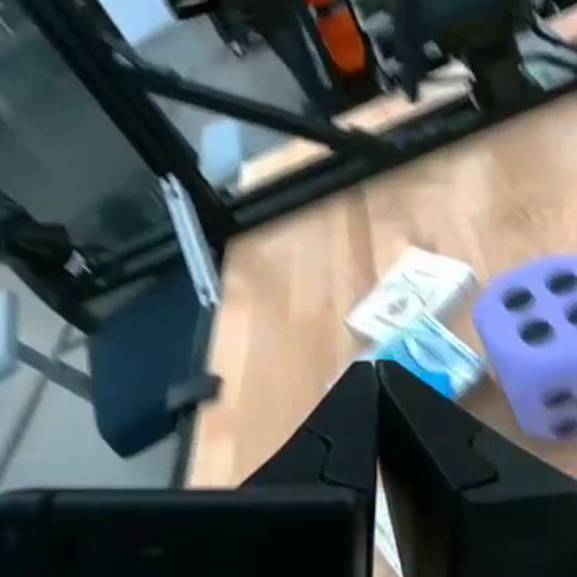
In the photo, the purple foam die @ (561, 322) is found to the right of the gripper.
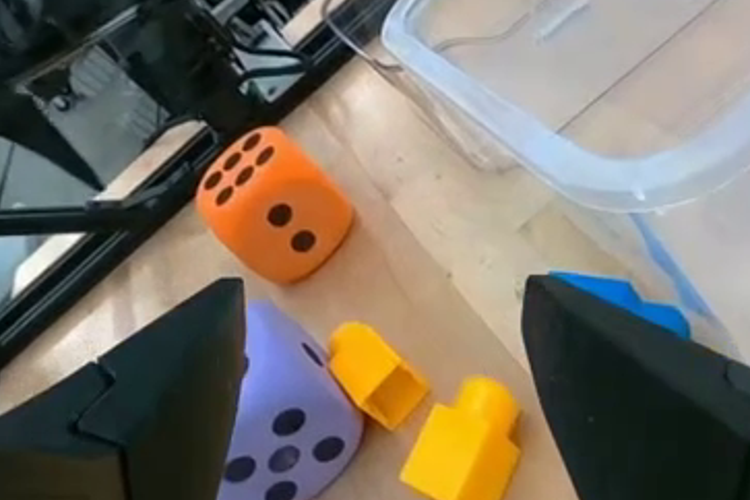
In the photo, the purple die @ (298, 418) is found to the left of the gripper.
